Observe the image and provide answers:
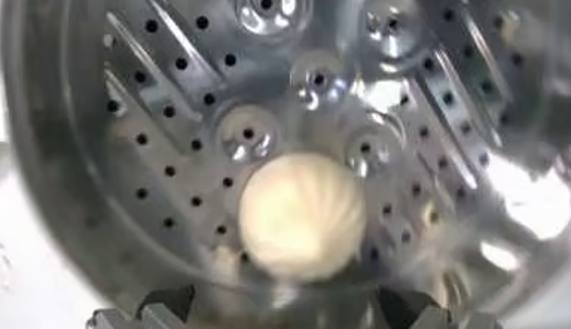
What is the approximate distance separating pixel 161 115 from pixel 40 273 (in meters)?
0.27

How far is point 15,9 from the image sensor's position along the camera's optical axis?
0.19 metres

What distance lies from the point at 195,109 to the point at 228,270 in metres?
0.10

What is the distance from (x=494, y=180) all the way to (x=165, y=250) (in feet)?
0.68

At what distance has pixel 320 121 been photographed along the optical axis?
28.9 centimetres

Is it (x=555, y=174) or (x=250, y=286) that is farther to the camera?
(x=250, y=286)

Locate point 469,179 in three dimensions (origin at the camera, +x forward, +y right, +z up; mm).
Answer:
(310, 113, -9)

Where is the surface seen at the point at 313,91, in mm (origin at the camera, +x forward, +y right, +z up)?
(283, 15, 41)

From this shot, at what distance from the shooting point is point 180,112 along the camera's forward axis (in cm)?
27.9

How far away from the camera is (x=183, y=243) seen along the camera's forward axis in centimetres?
30.2

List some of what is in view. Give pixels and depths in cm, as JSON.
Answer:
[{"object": "baozi", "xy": [301, 212], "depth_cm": 26.3}]

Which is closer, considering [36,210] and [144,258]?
[36,210]

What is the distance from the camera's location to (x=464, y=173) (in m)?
0.31

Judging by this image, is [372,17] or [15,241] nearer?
[372,17]

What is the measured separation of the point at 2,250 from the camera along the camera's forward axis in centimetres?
43.8

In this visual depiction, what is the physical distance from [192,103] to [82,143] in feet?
0.21

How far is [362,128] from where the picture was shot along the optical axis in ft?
0.96

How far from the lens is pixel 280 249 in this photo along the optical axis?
26.8cm
